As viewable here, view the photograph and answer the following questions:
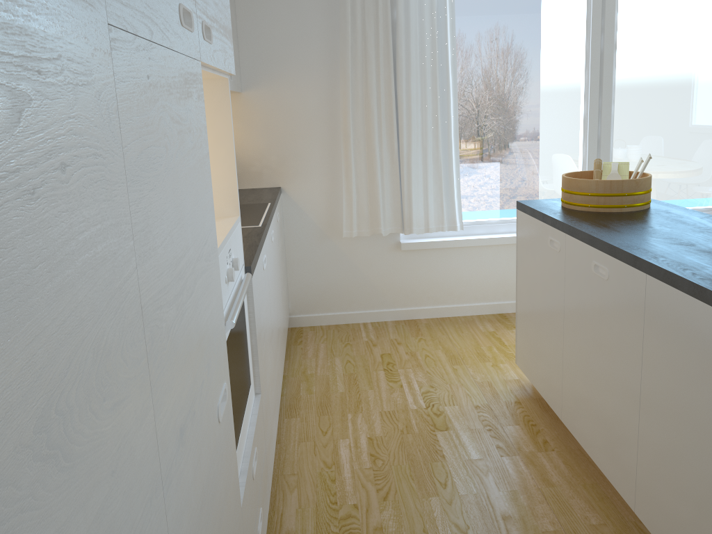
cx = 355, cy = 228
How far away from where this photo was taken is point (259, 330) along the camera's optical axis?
212 cm

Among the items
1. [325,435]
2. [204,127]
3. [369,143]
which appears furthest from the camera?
[369,143]

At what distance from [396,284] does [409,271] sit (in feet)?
0.40

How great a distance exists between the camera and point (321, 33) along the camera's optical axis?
149 inches

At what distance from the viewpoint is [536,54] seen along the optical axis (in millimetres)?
3994

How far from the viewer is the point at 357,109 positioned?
383 cm

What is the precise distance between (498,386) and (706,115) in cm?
248

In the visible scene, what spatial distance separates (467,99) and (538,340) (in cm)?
181

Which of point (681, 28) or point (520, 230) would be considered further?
point (681, 28)

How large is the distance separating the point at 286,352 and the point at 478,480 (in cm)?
162

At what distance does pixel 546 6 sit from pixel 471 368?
2.34m

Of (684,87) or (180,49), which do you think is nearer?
(180,49)

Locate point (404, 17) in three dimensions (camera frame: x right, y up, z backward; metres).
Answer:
(0.29, 1.28, -3.73)

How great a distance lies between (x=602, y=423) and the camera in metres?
2.21

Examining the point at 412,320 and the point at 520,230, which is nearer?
the point at 520,230

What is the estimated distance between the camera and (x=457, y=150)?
13.0 ft

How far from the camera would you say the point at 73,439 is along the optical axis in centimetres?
54

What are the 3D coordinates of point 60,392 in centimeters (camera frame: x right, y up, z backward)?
(-25, -14, -52)

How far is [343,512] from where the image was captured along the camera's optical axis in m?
2.23

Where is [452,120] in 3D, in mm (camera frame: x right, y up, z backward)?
(614, 681, -3898)

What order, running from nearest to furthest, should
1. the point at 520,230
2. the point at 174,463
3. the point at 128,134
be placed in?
the point at 128,134 < the point at 174,463 < the point at 520,230

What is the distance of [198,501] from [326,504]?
1390mm

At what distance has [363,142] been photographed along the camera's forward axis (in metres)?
3.86
